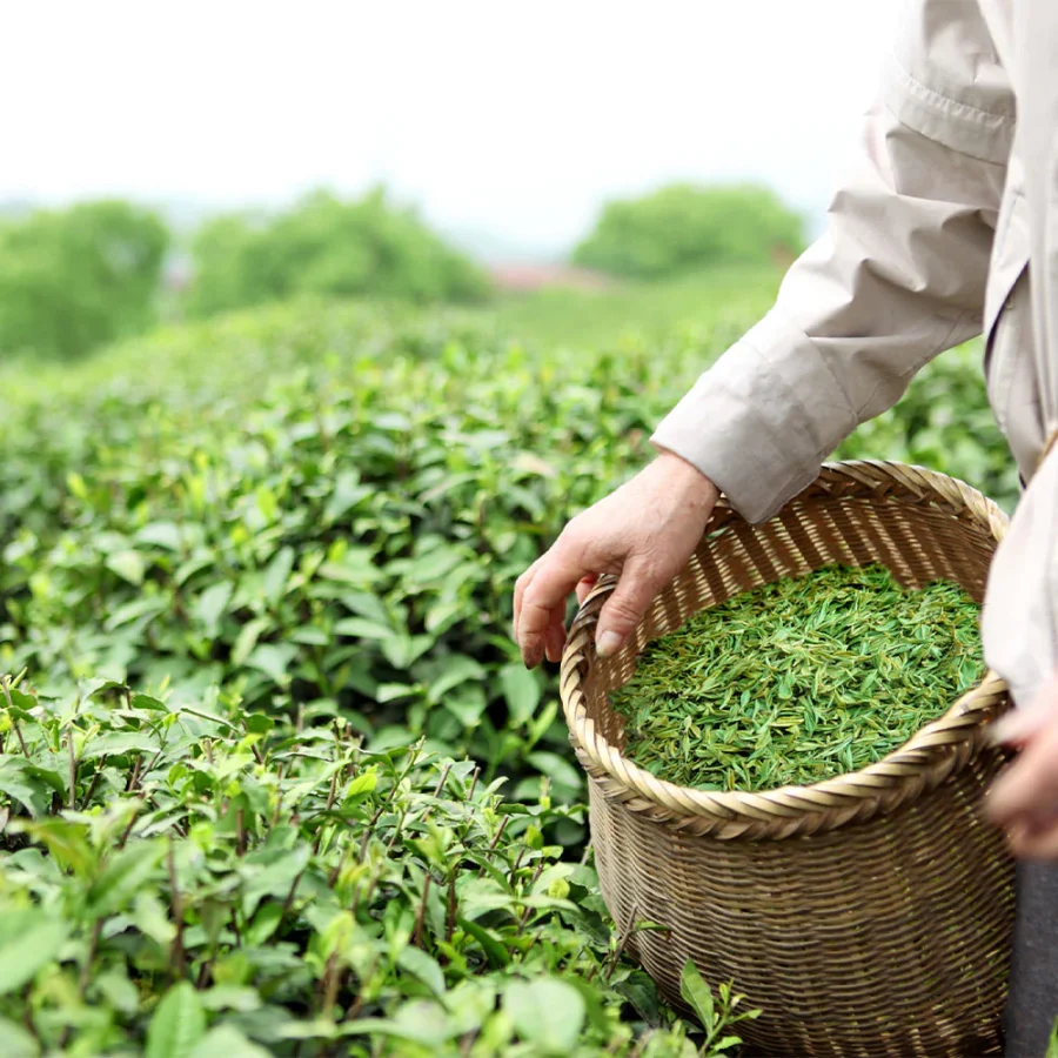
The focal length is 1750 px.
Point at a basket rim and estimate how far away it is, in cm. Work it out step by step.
Location: (835, 791)
Edge pixels: (630, 809), (1008, 520)
Span in the image = sqrt((1008 - 630)**2 + (809 - 520)**2) = 476 px
Actual span ~ 30.7 cm
Depth = focal length * actual span / span in the image = 1750 * 30.7 / 476 = 112.9 cm
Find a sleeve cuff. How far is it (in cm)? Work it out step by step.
Location: (749, 428)
Edge pixels: (723, 355), (775, 513)
Span in the image = sqrt((775 - 723)**2 + (513 - 355)**2) = 166 px
Actual span ~ 12.1 cm
Depth = focal length * actual span / span in the image = 1750 * 12.1 / 166 = 127.6 cm
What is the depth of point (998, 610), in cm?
105.7
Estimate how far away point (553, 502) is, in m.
1.714
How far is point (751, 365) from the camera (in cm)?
126.7
